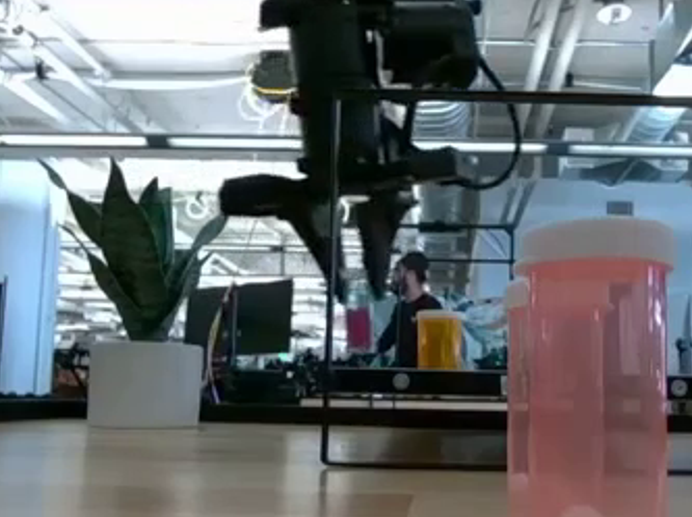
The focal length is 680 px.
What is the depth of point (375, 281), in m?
0.495
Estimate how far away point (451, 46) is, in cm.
48.8
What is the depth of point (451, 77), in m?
0.508
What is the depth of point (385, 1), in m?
0.495
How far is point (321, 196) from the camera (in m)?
0.499
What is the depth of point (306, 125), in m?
0.480
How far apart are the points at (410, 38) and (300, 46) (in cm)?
7.7
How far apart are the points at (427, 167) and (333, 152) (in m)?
0.071
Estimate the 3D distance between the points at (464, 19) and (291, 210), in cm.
18.6
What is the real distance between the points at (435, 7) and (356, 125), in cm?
10.7
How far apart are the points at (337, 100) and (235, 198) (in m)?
0.105
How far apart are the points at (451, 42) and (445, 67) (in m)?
0.018
